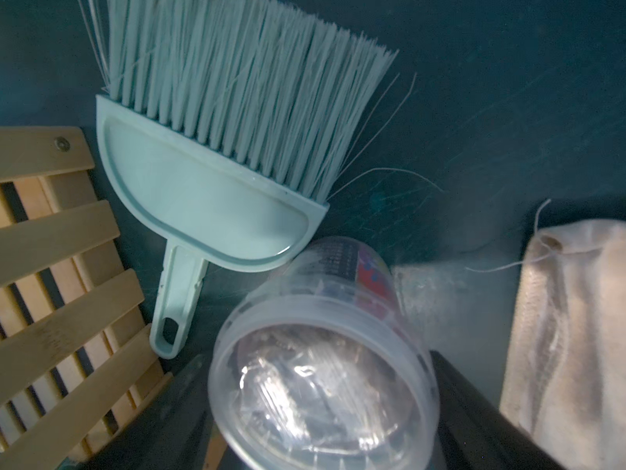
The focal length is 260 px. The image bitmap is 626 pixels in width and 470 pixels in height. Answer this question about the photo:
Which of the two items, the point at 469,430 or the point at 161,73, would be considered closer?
the point at 469,430

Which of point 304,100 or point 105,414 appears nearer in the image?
point 304,100

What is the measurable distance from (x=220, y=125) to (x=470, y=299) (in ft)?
0.47

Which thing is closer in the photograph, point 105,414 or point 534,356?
point 534,356

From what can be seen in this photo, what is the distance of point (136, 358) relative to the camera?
0.16 m

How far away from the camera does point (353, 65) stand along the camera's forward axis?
10.4 cm

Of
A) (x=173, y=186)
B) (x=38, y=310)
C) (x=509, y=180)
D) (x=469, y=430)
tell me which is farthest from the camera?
(x=38, y=310)

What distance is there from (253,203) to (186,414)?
0.08 metres

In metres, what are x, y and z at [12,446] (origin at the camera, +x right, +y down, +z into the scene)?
(-0.120, 0.078, 0.110)

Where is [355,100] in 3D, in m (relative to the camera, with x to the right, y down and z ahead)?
(0.018, -0.054, 0.110)

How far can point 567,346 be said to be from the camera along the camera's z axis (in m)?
0.11

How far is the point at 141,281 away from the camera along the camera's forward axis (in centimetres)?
16.5

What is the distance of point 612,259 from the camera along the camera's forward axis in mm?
99

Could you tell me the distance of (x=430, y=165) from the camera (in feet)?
0.37

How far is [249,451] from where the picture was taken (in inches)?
3.28

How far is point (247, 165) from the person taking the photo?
125 mm

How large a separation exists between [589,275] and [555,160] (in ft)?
0.14

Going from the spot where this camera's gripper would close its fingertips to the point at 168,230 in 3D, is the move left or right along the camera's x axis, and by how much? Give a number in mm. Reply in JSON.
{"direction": "left", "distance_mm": 78}

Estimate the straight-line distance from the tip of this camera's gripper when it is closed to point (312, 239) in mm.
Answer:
57

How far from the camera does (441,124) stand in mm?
107

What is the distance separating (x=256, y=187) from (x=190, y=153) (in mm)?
36

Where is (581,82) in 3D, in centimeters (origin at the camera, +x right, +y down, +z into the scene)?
(9.9, -5.2, 9.4)

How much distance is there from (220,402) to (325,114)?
0.11m

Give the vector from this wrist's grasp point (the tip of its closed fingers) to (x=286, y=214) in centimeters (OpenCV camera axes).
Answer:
(-1.4, -5.5, 3.1)

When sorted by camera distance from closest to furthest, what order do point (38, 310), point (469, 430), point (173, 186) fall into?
point (469, 430)
point (173, 186)
point (38, 310)

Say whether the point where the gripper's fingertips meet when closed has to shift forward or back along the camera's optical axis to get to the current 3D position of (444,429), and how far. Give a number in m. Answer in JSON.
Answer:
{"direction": "back", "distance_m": 0.021}
